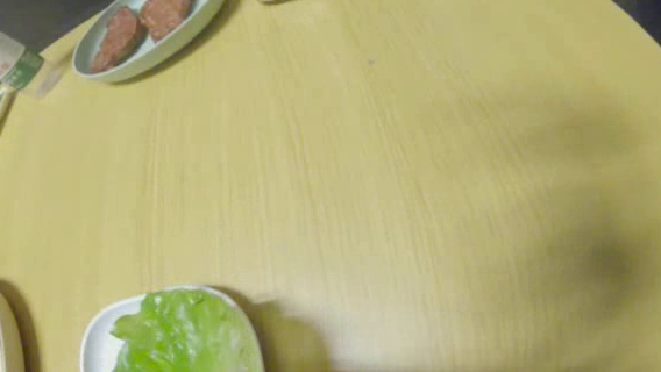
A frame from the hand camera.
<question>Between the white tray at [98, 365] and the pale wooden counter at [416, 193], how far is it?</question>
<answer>24.1 centimetres</answer>
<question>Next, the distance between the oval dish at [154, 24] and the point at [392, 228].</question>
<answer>35.3 centimetres</answer>
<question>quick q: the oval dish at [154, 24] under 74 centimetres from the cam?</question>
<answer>yes</answer>
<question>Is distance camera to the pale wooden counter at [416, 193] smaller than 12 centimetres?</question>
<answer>no</answer>
